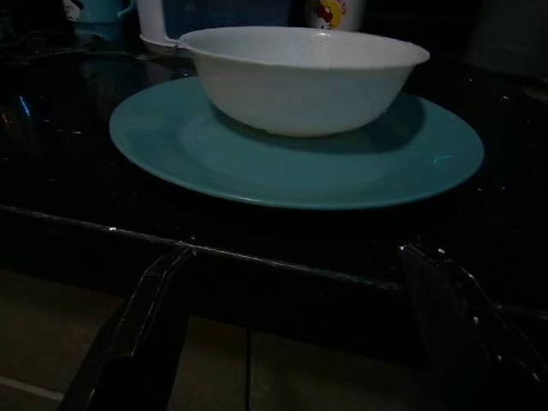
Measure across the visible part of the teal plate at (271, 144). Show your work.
True size ≈ 18.5 cm
Edges: (111, 133), (481, 160)
Size in pixels = √((481 - 111)² + (160 - 133)²) = 371 px
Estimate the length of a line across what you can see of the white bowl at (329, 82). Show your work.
True size ≈ 11.8 cm
Edges: (201, 78), (402, 85)
Size in pixels = √((402 - 201)² + (85 - 78)²) = 201 px
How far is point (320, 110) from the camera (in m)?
0.192
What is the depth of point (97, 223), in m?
0.151
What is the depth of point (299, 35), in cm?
29.3
